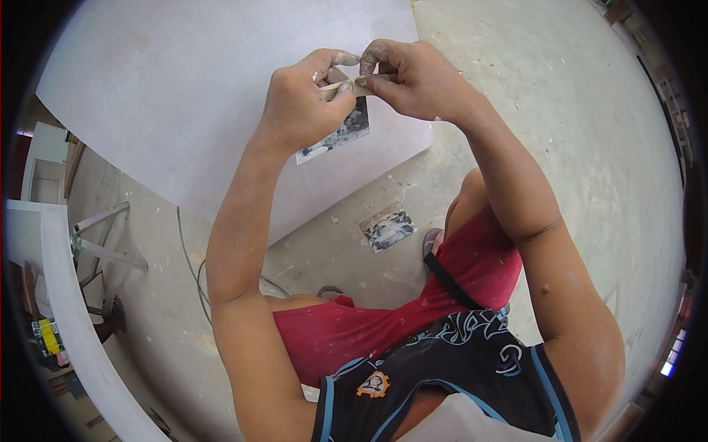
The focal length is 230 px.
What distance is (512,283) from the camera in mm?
335

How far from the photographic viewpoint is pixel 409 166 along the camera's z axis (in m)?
0.627

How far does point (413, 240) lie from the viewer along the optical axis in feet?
2.056

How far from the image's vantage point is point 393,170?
63.0 cm

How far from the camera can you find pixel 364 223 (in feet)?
2.090

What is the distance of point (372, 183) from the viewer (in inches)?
25.02

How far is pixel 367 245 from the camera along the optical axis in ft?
2.083

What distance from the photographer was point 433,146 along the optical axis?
627mm
